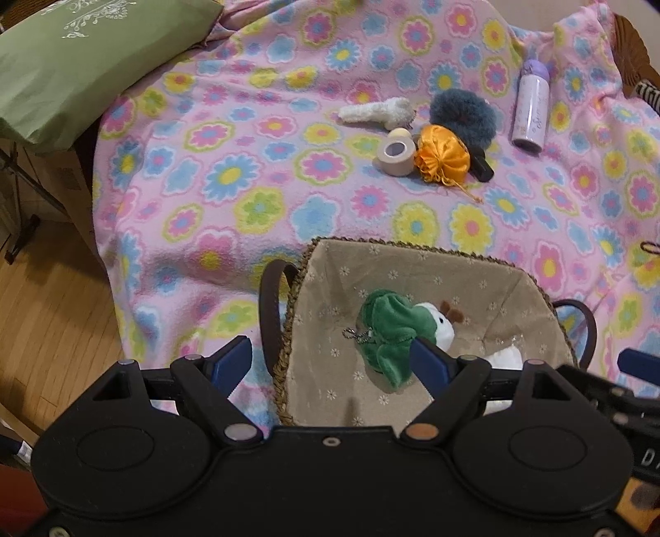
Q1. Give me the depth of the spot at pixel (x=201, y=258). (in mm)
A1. 286 millimeters.

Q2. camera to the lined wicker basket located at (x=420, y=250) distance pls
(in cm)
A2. 28.2 centimeters.

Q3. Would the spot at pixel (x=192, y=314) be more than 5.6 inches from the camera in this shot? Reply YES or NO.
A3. YES.

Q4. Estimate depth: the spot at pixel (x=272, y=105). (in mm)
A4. 443 millimeters.

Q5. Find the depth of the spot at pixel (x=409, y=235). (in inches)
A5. 11.7 inches.

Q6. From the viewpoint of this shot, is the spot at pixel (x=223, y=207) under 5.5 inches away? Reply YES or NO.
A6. NO.

